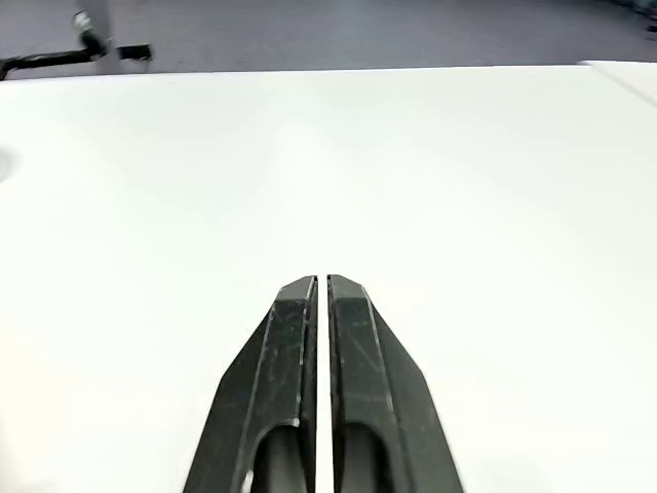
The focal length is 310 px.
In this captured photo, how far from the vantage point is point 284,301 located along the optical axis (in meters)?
0.078

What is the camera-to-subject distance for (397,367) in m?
0.063

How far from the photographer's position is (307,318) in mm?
73

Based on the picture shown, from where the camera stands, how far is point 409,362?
0.064 m

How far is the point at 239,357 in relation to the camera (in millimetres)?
65

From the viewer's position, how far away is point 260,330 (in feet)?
0.231

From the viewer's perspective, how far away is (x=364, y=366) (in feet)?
0.204
